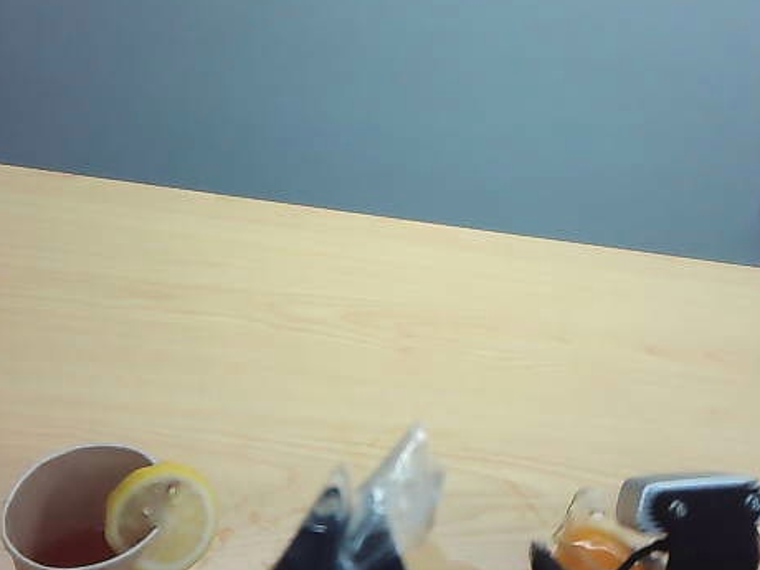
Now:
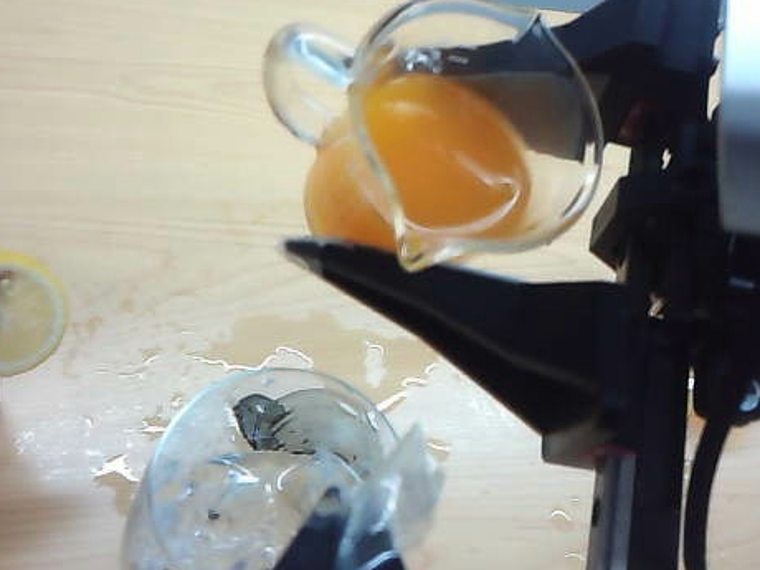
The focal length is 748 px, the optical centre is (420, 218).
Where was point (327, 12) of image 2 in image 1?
[443, 250]
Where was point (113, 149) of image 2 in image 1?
[254, 370]
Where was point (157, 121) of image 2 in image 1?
[292, 346]
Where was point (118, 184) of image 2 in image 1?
[255, 402]
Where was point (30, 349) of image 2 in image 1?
[183, 554]
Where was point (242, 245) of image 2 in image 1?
[358, 466]
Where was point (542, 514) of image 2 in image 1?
out of view
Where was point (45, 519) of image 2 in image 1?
out of view
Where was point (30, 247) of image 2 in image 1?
[179, 457]
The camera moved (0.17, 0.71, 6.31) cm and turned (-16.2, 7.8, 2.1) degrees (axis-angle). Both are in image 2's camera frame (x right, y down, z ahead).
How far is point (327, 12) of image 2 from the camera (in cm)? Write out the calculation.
Same point in image 1: (443, 250)
Lens distortion: small
Corrected for the turn = (443, 250) rotated by (16.2, -7.8, -2.1) degrees = (337, 35)
Shift in y = 35 - 12 = 23 px
Pixels from centre = 35 - 218 = -183 px
Depth = (focal length · move down - pixels from centre · move ahead) / shift = (748 · 0.71 - (-183) · 6.31) / 23 = (531.08 - (-1154.73)) / 23 = 1685.81 / 23 = 73.3 cm
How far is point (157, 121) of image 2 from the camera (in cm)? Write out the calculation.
Same point in image 1: (292, 346)
Lens distortion: small
Corrected for the turn = (292, 346) rotated by (16.2, -7.8, -2.1) degrees = (186, 140)
Shift in x = 186 - 157 = 29 px
Pixels from centre = 186 - 420 = -234 px
Depth = (focal length · move right - pixels from centre · move ahead) / shift = (748 · 0.17 - (-234) · 6.31) / 29 = (127.16 - (-1476.54)) / 29 = 1603.7 / 29 = 55.3 cm
